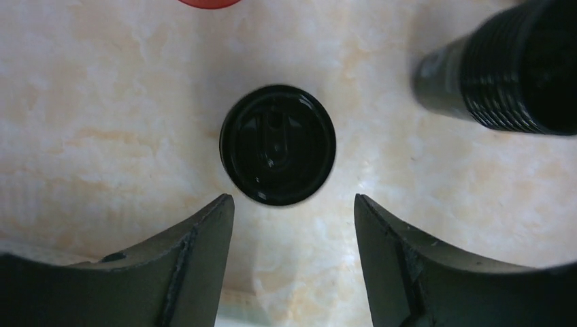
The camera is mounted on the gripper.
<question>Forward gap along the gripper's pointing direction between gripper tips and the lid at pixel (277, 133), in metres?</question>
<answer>0.089 m.</answer>
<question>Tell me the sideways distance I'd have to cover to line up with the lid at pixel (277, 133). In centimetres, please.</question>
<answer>Left by 1.3 cm.</answer>
